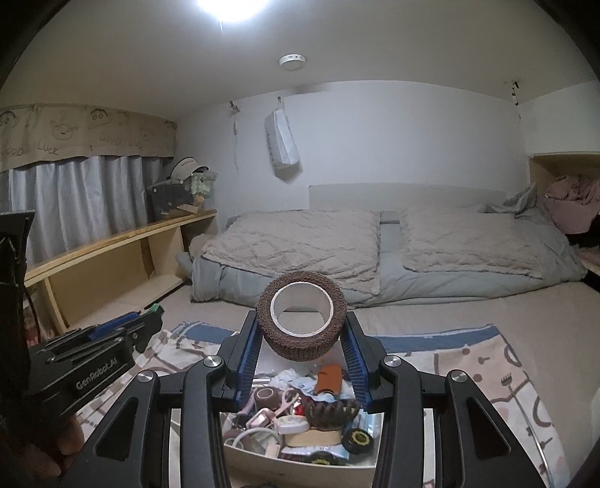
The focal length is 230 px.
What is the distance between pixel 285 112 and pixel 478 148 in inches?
41.71

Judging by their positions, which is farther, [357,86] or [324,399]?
[357,86]

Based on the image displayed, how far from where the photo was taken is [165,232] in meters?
0.972

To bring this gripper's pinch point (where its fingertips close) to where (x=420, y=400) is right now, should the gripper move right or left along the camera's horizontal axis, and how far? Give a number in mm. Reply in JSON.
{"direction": "right", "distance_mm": 35}

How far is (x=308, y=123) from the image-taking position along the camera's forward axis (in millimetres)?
1026

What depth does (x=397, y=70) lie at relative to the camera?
2.484 ft

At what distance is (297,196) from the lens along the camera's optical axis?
1.154 meters

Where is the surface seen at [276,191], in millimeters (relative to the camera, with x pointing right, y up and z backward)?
(-132, 344, -1166)

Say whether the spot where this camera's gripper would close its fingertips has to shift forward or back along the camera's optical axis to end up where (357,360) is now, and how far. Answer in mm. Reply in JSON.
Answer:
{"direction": "back", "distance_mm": 50}

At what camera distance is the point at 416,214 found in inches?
35.29

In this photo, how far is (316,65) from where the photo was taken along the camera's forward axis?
0.767m

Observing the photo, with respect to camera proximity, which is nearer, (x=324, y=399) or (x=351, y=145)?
(x=324, y=399)

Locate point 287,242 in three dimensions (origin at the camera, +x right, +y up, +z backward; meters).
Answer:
(-0.056, 0.059, -0.890)

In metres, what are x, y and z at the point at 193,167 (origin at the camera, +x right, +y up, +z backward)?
(-0.548, 0.453, -1.014)

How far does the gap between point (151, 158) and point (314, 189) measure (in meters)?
0.971

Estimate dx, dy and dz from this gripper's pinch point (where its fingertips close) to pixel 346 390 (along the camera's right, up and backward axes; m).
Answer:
(0.075, -0.189, -0.214)

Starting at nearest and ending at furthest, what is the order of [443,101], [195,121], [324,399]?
[324,399]
[443,101]
[195,121]

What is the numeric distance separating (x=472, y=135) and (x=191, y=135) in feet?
5.301

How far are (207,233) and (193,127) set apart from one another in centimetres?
67.8

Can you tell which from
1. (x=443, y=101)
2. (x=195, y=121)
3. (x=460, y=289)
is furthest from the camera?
(x=195, y=121)

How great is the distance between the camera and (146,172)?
1038 mm

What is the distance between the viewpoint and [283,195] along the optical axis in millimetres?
1167

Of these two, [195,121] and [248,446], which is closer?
[248,446]

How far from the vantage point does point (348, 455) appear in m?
0.234

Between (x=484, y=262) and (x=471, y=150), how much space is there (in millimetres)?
663

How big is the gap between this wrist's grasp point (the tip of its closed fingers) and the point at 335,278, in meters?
0.669

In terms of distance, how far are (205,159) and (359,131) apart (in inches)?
34.14
